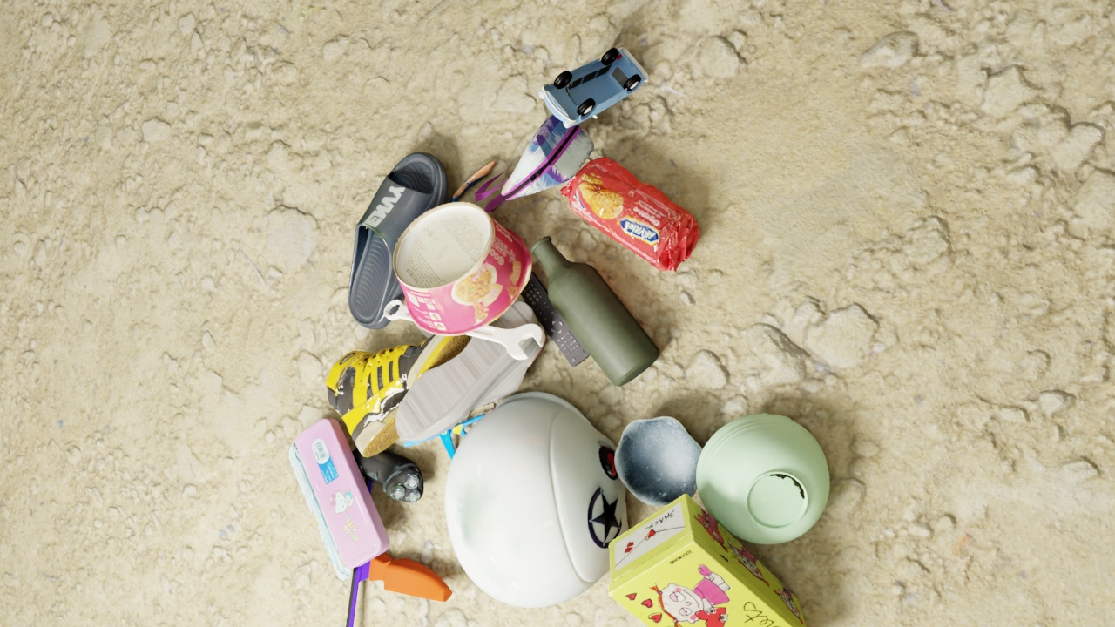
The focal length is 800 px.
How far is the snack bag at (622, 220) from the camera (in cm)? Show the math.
Edge pixels: (573, 177), (691, 254)
Actual size across the line of sight ≈ 17.0 cm
Apparent size = √((691 − 573)² + (254 − 177)²) = 141 px
Depth = focal length × actual size / apparent size = 800 × 17.0 / 141 = 96.5 cm
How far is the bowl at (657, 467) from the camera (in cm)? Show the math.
Edge pixels: (657, 416), (657, 506)
Actual size across the line of sight ≈ 10.9 cm
Apparent size = 506 − 416 = 90 px
Depth = focal length × actual size / apparent size = 800 × 10.9 / 90 = 96.9 cm
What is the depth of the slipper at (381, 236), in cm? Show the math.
Edge pixels: (432, 155), (354, 318)
Actual size across the line of sight ≈ 25.0 cm
Apparent size = √((432 − 354)² + (318 − 155)²) = 181 px
Depth = focal length × actual size / apparent size = 800 × 25.0 / 181 = 110.5 cm
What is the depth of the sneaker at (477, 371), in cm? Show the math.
Edge pixels: (397, 431), (538, 322)
Actual size across the line of sight ≈ 23.1 cm
Apparent size = √((538 − 397)² + (431 − 322)²) = 178 px
Depth = focal length × actual size / apparent size = 800 × 23.1 / 178 = 103.8 cm
